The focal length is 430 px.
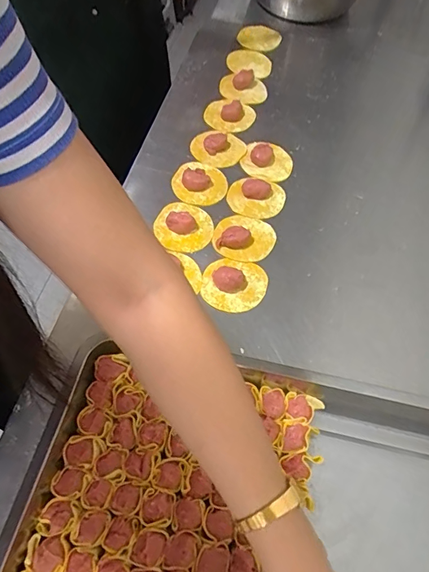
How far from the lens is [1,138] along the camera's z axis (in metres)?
0.208

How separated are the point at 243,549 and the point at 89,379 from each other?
0.223 m

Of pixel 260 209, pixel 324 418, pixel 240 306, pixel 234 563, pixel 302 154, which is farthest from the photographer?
pixel 302 154

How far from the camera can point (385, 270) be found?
600mm

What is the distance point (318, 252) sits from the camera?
1.973 feet

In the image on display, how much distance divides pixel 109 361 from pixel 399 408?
0.310 m

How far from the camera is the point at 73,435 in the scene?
43.2 centimetres

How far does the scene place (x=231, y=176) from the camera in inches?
26.28

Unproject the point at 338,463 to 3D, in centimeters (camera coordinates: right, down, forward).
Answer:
(13.2, 18.8, 45.7)

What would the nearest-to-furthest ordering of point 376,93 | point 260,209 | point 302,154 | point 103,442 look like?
point 103,442 → point 260,209 → point 302,154 → point 376,93

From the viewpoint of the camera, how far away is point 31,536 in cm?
38.5

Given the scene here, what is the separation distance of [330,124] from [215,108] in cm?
19.7

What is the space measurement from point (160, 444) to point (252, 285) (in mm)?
234

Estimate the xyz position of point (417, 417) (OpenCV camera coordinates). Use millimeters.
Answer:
(212, 137, 449)

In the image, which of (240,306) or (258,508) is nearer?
(258,508)

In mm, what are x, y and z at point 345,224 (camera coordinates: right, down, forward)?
(191, -89, 629)

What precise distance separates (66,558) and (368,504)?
0.293 metres

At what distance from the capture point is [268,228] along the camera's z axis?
614 mm

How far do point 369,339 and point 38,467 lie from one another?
395 mm

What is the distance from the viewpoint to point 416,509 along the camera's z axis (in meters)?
0.437

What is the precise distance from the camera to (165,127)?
0.722m

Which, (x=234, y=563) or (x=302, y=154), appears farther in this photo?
(x=302, y=154)

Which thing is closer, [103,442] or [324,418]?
[103,442]
